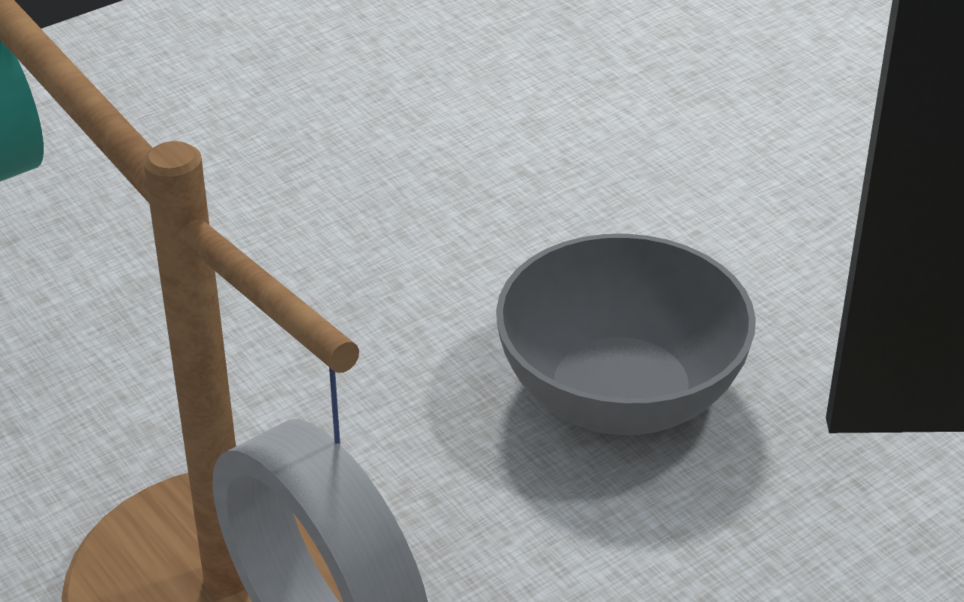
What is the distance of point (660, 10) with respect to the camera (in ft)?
3.668

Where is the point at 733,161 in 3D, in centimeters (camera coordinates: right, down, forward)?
(13.2, -7.3, 100.5)

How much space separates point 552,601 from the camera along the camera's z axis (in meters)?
0.776

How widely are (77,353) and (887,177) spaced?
1.394ft

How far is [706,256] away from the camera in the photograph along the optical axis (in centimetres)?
87.3

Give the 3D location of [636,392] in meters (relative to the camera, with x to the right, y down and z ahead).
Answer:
(0.070, 0.041, 0.864)

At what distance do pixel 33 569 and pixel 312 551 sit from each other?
0.117 metres

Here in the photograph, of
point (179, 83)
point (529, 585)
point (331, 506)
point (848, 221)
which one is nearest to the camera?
point (331, 506)

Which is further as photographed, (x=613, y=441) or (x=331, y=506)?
(x=613, y=441)

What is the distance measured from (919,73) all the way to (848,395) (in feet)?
0.449

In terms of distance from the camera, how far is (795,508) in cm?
81.5

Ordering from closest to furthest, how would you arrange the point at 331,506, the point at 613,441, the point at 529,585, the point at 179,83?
the point at 331,506, the point at 529,585, the point at 613,441, the point at 179,83

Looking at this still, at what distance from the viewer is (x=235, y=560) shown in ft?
2.189

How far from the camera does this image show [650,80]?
1063 millimetres

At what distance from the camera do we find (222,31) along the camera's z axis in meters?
1.101

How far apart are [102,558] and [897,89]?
0.376m

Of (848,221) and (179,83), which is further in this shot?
(179,83)

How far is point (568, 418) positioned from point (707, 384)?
0.204 ft

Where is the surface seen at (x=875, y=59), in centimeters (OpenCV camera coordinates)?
(22.2, -13.6, 107.8)

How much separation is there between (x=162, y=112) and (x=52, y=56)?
350 millimetres

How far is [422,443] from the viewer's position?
2.774 feet

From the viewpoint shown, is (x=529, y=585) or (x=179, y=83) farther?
(x=179, y=83)

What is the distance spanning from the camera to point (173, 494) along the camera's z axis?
0.803 m
